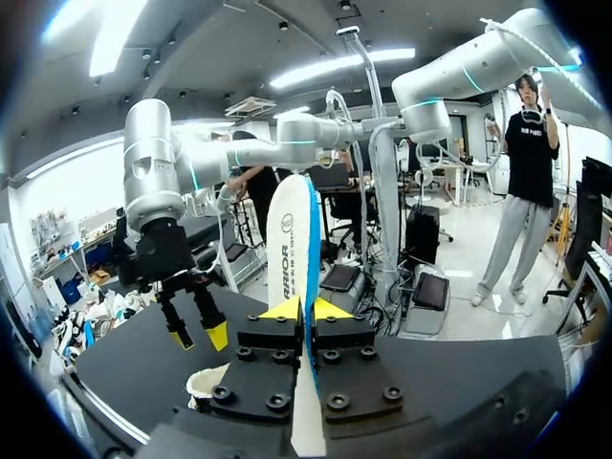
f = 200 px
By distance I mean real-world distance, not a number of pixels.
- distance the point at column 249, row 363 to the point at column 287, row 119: 61.4 cm
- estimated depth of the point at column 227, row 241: 195.3 cm
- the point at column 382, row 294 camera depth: 116.8 cm
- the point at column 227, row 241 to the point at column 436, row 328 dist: 194.3 cm
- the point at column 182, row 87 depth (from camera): 299.6 cm
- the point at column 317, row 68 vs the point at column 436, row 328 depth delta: 179.3 cm
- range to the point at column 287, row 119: 54.8 cm
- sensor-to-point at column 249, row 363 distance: 6.1 cm
